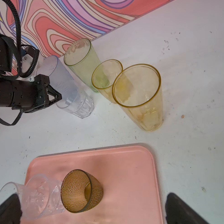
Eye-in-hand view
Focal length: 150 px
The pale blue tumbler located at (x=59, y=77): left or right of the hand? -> left
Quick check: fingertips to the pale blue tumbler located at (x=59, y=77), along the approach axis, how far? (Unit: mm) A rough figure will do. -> 364
